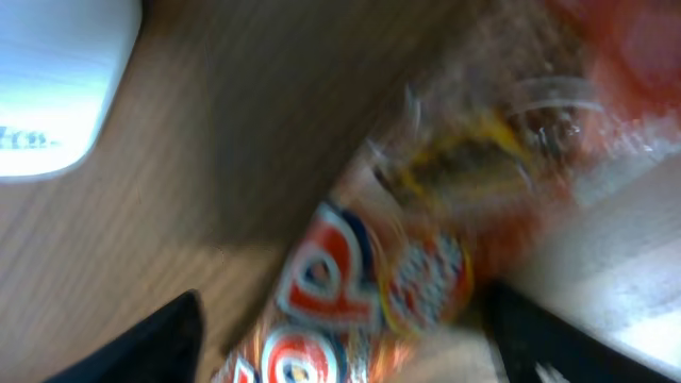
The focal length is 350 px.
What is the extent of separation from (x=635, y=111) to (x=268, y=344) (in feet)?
0.353

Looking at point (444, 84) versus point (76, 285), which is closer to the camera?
point (444, 84)

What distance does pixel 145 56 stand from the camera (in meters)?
0.128

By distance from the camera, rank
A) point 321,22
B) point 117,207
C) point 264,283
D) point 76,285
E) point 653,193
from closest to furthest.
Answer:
point 653,193 < point 321,22 < point 264,283 < point 117,207 < point 76,285

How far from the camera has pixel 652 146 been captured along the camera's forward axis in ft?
0.259

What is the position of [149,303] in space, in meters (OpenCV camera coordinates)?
(-0.085, 0.051, 0.154)

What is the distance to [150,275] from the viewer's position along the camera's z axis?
0.150m

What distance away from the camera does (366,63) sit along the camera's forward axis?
3.90 inches

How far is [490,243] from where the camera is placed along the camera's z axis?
96 mm

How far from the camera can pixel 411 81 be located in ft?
0.314

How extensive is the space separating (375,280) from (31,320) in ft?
0.723

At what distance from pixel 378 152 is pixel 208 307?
0.316 ft

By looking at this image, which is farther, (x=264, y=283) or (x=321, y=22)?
(x=264, y=283)

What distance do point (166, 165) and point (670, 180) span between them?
15.4 centimetres

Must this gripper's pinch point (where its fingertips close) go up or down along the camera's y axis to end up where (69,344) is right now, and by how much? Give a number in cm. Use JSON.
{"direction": "down", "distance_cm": 4.9}

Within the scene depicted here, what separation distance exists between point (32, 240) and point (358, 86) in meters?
0.192

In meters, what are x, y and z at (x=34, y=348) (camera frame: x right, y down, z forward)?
(-0.176, 0.092, 0.199)

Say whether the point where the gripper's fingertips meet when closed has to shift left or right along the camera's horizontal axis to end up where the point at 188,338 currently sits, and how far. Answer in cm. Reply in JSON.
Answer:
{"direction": "left", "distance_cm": 3.7}

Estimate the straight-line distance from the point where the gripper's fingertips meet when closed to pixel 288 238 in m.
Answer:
0.035

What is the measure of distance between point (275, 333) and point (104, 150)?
112mm

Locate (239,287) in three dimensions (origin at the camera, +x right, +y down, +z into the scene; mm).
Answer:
(-37, 38, 133)

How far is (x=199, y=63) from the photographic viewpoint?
0.120m

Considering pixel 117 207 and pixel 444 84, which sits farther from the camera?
pixel 117 207

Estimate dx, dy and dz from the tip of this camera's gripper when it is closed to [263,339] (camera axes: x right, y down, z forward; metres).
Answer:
(-0.021, 0.007, 0.002)

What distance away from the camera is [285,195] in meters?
0.117

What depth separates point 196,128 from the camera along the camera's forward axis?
0.126 metres

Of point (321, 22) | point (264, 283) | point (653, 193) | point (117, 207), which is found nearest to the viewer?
point (653, 193)
